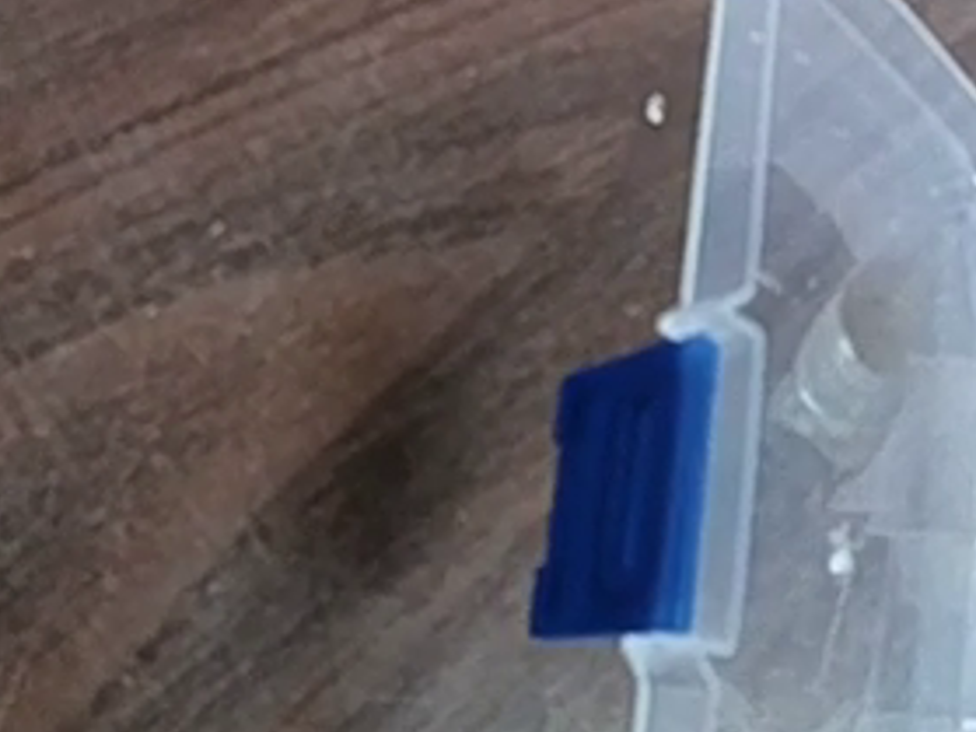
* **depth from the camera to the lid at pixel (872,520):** 13 cm
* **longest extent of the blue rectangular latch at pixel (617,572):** 2 cm
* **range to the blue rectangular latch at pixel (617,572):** 9 cm
